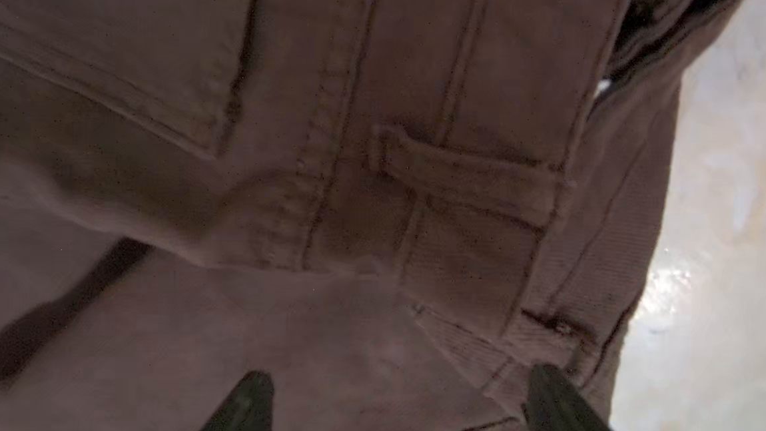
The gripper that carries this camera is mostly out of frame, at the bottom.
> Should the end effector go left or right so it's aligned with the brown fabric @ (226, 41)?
Easy: left.
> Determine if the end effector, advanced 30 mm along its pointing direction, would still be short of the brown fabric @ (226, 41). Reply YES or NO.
YES
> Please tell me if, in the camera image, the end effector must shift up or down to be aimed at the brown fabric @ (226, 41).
Move the hand up.
